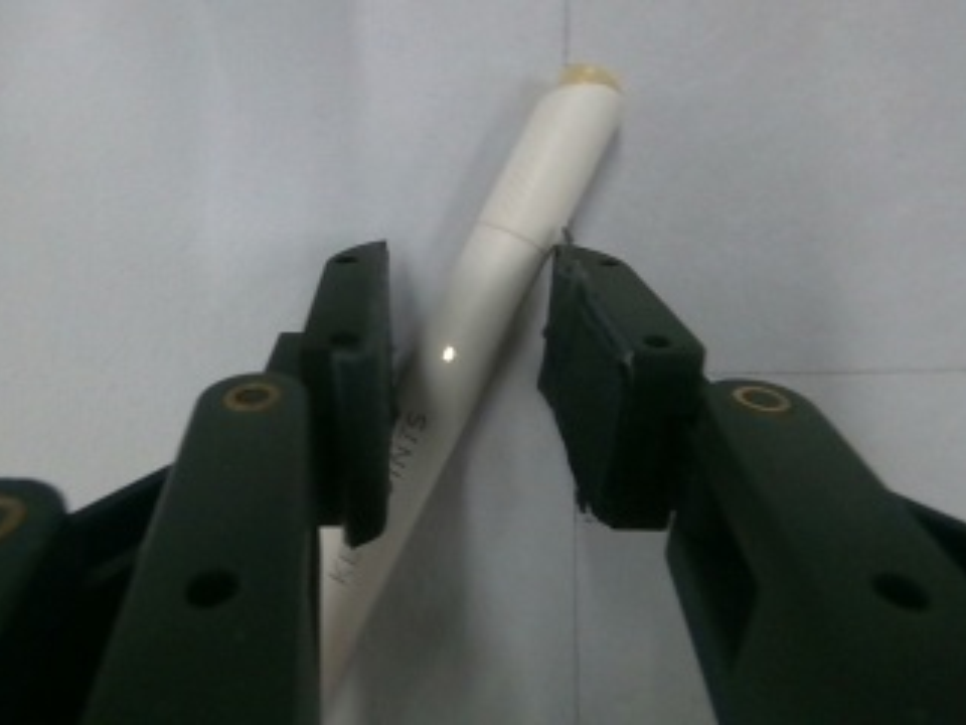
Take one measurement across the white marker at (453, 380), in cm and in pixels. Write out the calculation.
Physical span ~ 1.2 cm
Edge pixels: (411, 359), (479, 393)
Apparent span = sqrt((479 - 411)**2 + (393 - 359)**2) = 76 px
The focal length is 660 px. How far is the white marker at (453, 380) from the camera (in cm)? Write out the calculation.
Depth = focal length * physical span / apparent span = 660 * 1.2 / 76 = 10.4 cm
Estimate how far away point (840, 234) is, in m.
0.106
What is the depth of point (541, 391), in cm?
10.6
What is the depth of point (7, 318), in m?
0.110
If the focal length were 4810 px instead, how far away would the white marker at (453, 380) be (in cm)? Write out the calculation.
Depth = focal length * physical span / apparent span = 4810 * 1.2 / 76 = 75.9 cm
